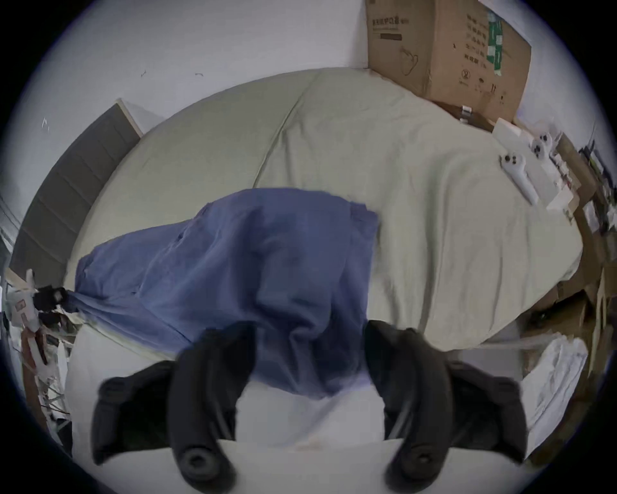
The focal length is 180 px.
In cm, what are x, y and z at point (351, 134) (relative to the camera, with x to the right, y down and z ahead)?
(7.2, -19.1, 26.6)

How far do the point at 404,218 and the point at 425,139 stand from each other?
0.21 meters

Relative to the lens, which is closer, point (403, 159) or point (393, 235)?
point (393, 235)

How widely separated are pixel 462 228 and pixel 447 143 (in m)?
0.21

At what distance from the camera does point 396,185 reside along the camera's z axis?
0.20m

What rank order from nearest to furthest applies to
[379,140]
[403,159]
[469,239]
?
[469,239], [403,159], [379,140]

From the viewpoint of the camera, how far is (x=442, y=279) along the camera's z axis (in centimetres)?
14.5

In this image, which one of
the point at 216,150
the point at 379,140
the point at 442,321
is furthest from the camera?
the point at 216,150

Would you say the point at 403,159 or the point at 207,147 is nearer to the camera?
the point at 403,159

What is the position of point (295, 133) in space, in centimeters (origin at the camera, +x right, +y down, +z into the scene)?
(-2.3, -20.1, 28.4)

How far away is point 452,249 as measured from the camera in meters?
0.16

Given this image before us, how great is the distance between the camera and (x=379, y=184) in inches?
8.14

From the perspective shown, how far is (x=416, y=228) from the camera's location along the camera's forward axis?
17.3 cm

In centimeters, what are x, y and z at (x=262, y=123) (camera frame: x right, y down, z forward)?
(-9.9, -26.9, 33.0)

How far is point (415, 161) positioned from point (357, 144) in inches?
3.66

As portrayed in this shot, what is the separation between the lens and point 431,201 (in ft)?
0.61

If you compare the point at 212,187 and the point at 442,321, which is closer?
the point at 442,321

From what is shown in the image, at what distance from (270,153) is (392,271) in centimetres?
24.4

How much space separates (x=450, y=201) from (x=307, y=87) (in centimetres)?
55.4

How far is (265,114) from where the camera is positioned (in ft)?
1.17

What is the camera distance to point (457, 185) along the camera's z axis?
194 mm

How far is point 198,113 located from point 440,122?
0.83 metres

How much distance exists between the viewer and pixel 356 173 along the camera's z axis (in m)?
0.22
